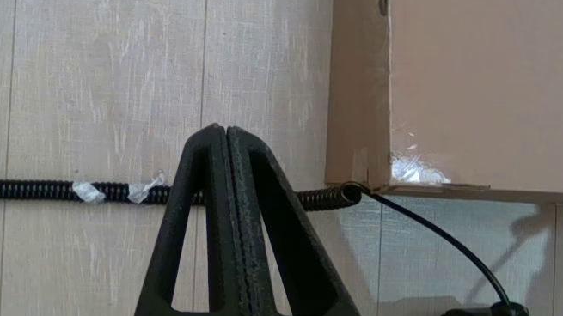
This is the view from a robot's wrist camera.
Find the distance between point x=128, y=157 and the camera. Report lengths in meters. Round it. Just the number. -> 0.60
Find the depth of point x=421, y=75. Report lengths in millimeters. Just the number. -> 507
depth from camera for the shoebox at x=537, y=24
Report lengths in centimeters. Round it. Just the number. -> 54
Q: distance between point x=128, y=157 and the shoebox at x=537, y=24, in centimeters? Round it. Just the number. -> 41
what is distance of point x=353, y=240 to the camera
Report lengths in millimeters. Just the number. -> 650
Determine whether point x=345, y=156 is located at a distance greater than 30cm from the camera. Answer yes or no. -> Yes
